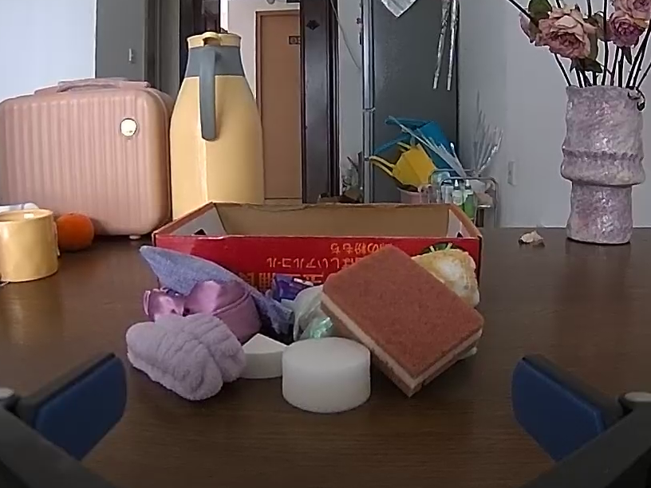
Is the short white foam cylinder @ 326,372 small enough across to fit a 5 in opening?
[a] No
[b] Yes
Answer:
[b]
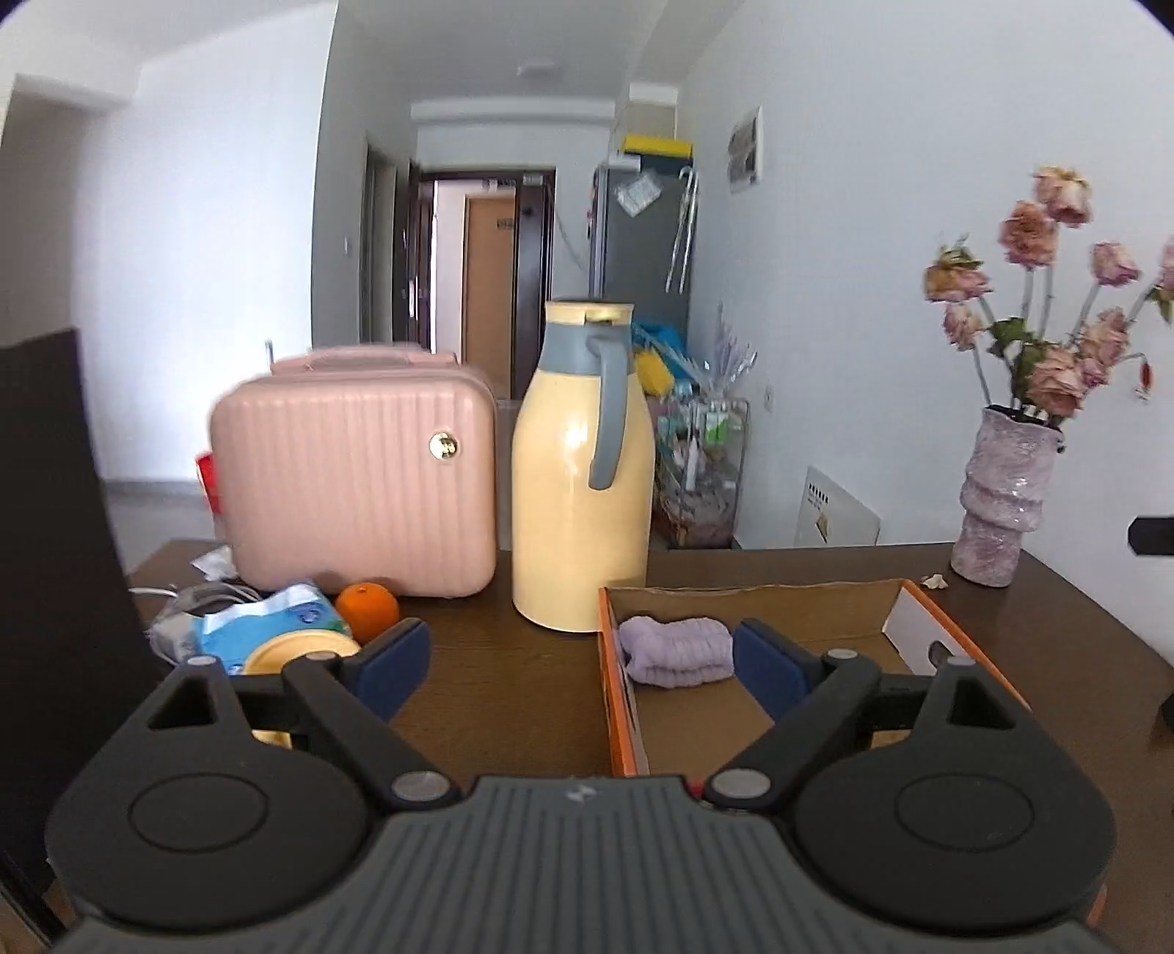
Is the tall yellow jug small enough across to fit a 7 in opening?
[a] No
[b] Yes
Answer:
[b]
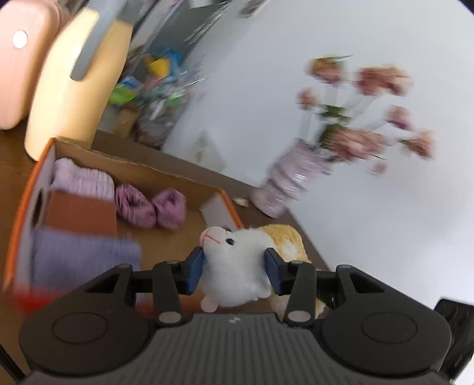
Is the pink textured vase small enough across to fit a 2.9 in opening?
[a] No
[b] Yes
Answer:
[a]
